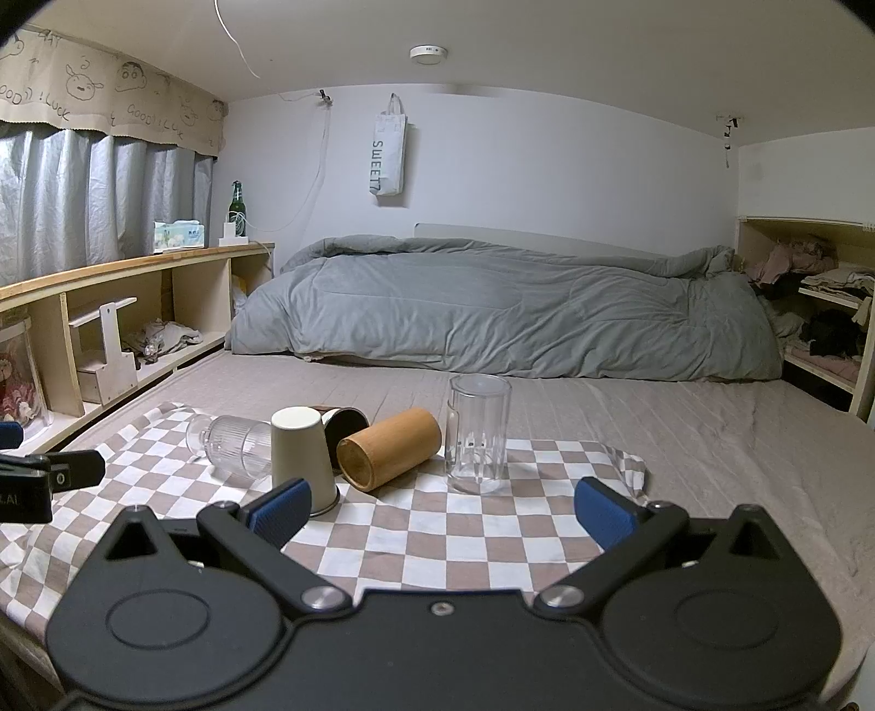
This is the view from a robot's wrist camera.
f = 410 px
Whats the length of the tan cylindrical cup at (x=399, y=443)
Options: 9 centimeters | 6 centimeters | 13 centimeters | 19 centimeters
13 centimeters
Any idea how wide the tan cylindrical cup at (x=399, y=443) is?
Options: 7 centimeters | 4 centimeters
7 centimeters
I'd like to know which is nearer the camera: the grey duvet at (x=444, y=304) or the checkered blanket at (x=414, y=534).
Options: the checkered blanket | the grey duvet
the checkered blanket
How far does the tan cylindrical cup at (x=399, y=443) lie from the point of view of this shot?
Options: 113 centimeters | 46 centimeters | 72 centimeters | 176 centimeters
46 centimeters
